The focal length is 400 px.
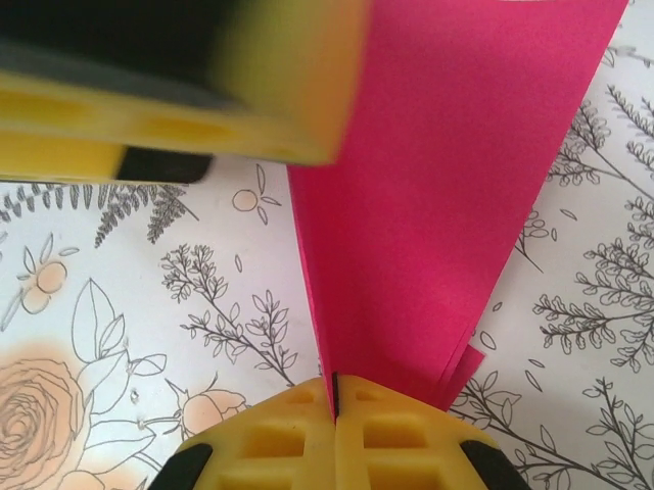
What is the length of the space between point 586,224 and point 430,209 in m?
0.044

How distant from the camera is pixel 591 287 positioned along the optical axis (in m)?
0.107

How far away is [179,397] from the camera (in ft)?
0.356

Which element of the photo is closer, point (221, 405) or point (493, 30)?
point (221, 405)

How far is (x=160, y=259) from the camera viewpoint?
125mm

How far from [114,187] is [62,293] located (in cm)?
3.9

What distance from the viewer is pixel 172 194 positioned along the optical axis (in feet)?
0.438

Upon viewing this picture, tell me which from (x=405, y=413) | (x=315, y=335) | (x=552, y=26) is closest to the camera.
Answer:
(x=405, y=413)

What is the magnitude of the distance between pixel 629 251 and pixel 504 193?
37 millimetres

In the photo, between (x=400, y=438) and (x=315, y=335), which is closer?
(x=400, y=438)

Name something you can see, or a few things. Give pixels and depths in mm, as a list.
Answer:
- flowered table [123, 307]: 120 mm
- paper [450, 203]: 116 mm

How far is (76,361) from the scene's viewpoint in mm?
116

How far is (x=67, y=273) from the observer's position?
12.7 centimetres

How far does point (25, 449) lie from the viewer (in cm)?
10.8

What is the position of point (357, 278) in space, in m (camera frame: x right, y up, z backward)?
(0.008, -0.009, -0.112)

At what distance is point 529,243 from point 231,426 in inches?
3.62

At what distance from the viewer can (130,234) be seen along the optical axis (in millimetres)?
130

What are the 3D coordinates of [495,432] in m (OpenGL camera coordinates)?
(0.040, -0.046, -0.097)
